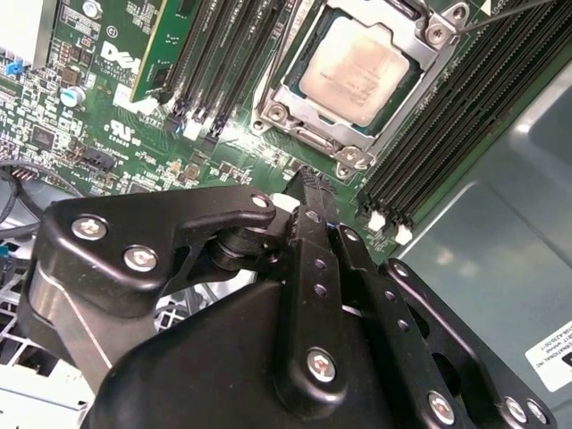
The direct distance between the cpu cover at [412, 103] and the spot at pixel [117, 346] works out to 17.4 cm.
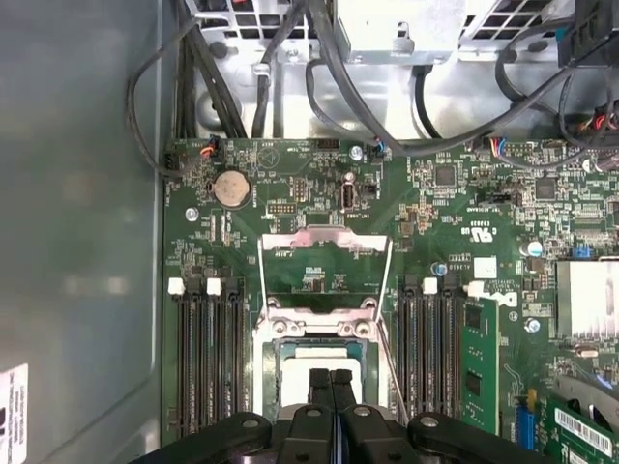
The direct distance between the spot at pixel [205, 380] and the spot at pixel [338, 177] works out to 13.7 cm.
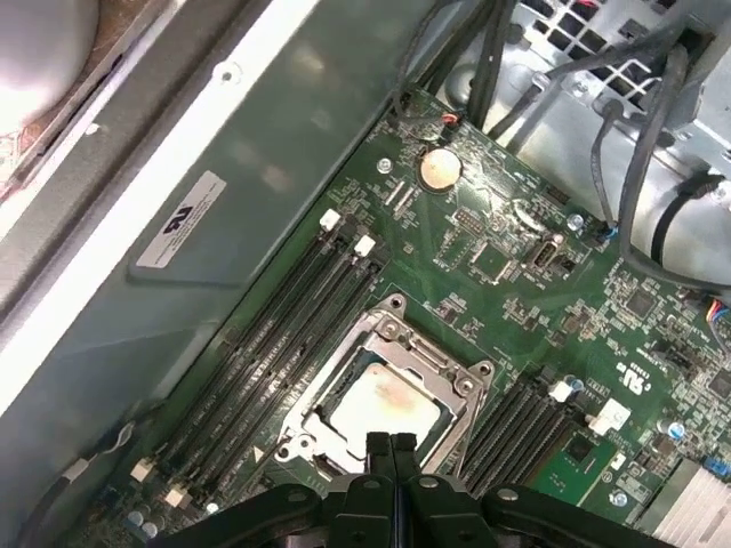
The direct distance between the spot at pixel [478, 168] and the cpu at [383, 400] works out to 12.5 cm.
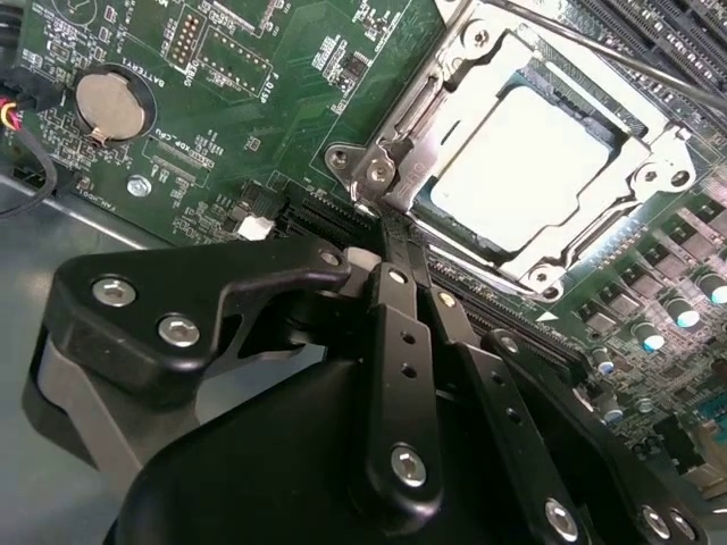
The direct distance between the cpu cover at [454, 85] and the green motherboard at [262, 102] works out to 5.7 cm.
